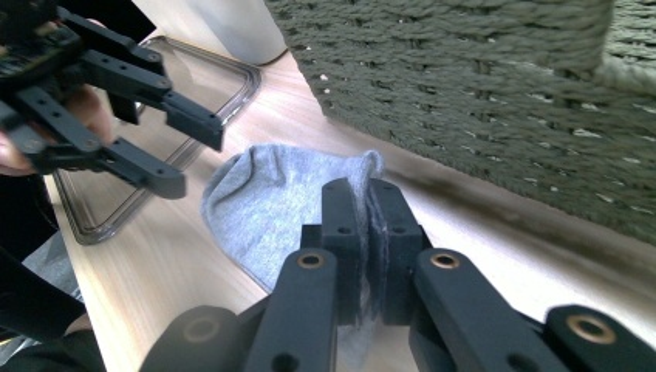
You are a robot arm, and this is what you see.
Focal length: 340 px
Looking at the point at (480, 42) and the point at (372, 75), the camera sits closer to the point at (480, 42).
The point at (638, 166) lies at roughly 4.0 inches from the camera.
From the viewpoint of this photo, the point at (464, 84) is 4.9 inches away.
